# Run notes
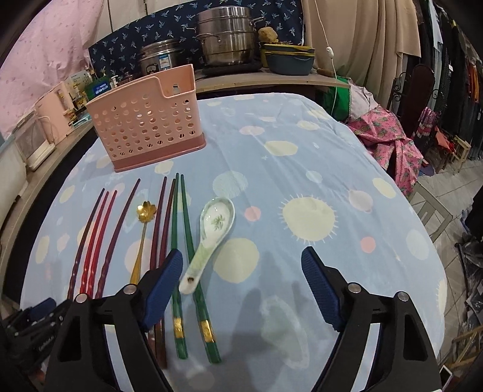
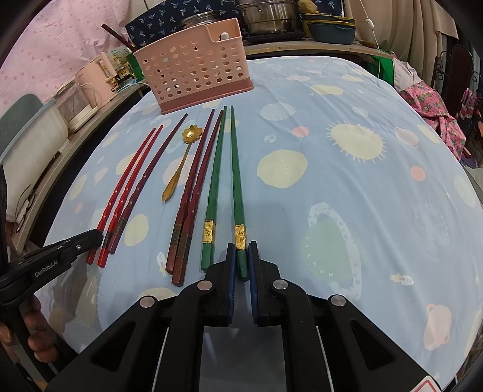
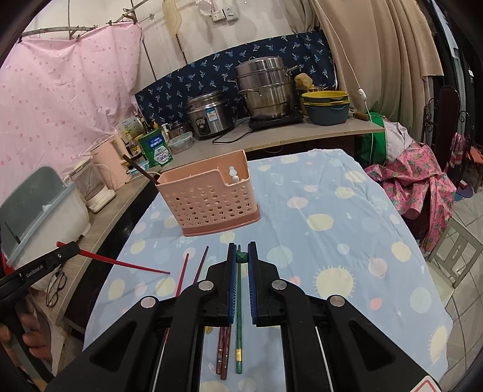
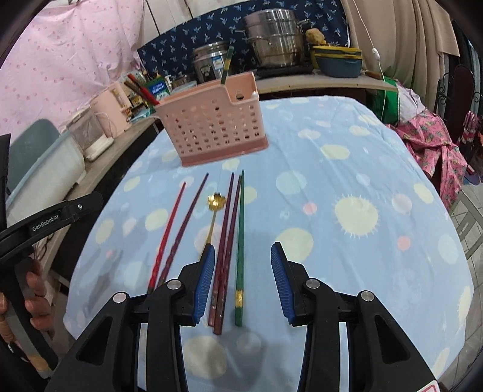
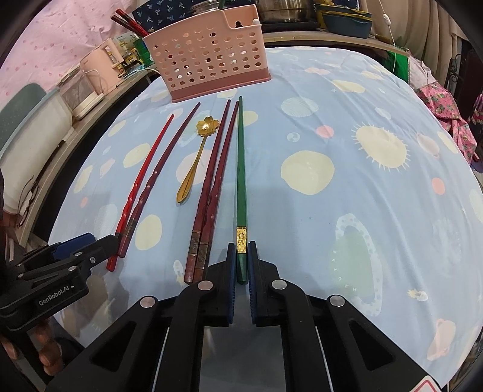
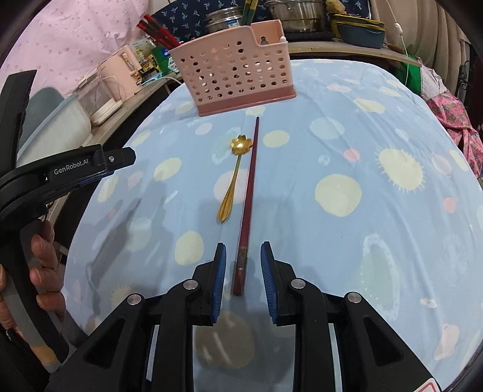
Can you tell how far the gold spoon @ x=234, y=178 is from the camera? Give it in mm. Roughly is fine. 205
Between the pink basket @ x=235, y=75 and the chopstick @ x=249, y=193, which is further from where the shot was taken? pink basket
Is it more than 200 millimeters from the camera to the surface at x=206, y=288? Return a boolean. False
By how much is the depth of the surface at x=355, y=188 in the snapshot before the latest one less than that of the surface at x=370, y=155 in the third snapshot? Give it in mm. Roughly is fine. 656
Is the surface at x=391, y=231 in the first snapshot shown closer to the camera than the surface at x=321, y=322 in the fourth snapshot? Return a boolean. False
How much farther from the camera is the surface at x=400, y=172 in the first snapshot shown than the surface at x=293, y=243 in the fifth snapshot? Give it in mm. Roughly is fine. 456
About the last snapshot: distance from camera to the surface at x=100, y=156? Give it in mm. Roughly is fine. 89
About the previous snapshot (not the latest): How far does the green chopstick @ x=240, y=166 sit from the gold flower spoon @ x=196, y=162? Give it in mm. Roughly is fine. 50
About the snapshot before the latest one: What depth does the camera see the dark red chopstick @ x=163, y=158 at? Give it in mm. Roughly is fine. 200
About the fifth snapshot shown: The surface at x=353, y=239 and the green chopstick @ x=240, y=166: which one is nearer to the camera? surface at x=353, y=239
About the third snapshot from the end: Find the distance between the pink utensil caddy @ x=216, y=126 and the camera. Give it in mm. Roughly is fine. 313
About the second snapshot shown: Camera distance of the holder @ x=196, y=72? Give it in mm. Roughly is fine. 253
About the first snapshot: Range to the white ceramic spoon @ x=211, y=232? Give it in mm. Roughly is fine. 195
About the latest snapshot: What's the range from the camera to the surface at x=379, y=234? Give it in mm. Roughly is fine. 126
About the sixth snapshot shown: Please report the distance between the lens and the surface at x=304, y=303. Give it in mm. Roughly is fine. 63
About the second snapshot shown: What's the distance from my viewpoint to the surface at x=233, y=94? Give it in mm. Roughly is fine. 286
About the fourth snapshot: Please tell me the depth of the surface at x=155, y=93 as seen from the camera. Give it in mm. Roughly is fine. 691
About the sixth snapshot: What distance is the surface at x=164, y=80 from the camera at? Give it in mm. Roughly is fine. 579
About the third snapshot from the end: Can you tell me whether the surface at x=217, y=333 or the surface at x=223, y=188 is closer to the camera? surface at x=217, y=333
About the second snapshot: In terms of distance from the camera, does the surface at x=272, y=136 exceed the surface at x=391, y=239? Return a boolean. True
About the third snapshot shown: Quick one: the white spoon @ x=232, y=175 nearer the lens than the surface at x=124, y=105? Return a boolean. True
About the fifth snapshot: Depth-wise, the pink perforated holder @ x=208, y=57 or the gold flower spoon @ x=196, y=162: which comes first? gold flower spoon
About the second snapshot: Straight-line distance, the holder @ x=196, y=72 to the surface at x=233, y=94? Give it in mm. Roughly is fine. 77
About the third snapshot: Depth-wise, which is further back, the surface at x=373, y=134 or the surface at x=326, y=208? surface at x=373, y=134
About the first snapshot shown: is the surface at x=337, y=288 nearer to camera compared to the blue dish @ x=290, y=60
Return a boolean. True
